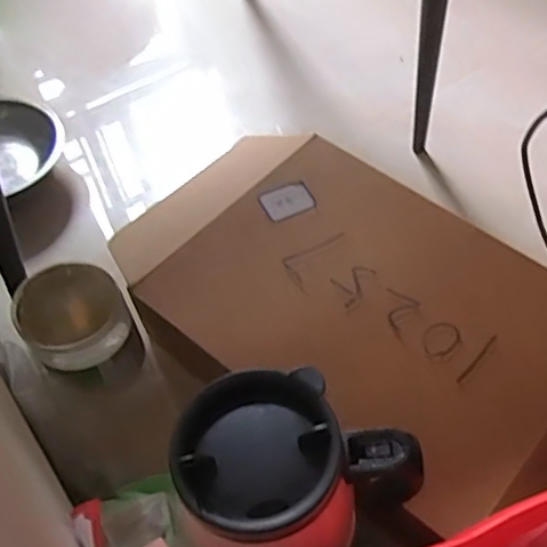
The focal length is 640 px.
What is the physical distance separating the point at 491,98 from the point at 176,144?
1.791 meters

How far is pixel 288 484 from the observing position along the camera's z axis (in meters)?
0.307

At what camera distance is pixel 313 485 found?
305 mm

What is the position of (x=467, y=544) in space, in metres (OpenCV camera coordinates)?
(0.077, 0.108, 0.246)

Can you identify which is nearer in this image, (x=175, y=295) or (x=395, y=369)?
(x=395, y=369)

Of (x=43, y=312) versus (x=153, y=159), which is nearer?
(x=43, y=312)

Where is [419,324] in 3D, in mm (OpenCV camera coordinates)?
(125, 44, 540)

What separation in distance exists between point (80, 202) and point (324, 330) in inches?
14.48

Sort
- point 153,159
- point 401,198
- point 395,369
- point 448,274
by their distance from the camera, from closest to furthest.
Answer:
point 395,369 < point 448,274 < point 401,198 < point 153,159

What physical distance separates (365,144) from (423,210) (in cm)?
21.3

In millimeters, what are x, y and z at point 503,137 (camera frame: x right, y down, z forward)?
(283, -167, 787)

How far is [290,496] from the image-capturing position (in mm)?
304

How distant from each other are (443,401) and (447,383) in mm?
19

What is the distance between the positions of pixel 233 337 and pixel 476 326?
20.6 centimetres

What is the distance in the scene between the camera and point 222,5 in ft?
4.395

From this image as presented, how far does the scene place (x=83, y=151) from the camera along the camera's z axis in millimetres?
2505

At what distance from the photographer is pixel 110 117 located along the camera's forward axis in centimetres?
248.0

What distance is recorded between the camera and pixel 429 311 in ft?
1.793

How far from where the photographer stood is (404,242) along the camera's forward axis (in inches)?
23.29

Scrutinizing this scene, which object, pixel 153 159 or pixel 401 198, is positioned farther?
pixel 153 159

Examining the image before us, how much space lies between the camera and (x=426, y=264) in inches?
22.63

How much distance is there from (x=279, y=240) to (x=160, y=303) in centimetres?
12.3

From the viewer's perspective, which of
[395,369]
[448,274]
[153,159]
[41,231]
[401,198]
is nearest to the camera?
[395,369]
